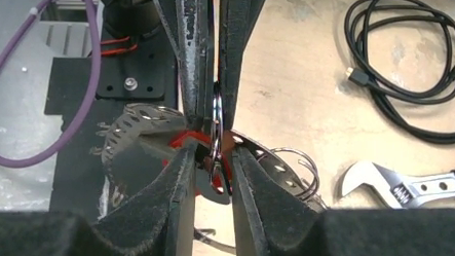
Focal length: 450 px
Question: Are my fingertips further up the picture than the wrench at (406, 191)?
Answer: yes

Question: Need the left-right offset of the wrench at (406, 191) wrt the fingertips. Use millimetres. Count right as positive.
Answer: 179

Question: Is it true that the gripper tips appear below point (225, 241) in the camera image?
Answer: no

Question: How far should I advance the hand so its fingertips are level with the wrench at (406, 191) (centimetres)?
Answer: 11.9

